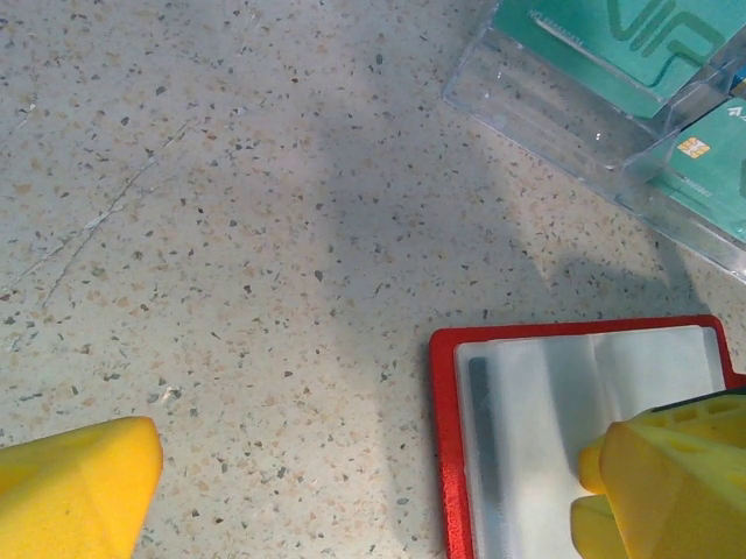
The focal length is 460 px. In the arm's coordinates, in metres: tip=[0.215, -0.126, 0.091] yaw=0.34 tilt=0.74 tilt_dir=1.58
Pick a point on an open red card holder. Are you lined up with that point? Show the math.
Open red card holder: at (441, 441)
Spot straight below the gripper: (317, 414)
Error right in the image: about 0.046 m
Error up in the image: about -0.010 m
Image right, in the arm's axes = (cos(yaw), sin(yaw)) = (cos(0.34), sin(0.34)) = (0.943, 0.333)
Image up, in the arm's axes = (-sin(yaw), cos(yaw)) = (-0.333, 0.943)
Move = error right * image right + error up * image up = 0.046 * (0.943, 0.333) + (-0.010) * (-0.333, 0.943) = (0.047, 0.006) m
Target = tip + move = (0.215, -0.126) + (0.047, 0.006) = (0.262, -0.120) m
Distance to move = sqrt(0.047^2 + 0.006^2) = 0.047 m
Lined up (within 0.02 m)? 0.047 >= 0.02, so no
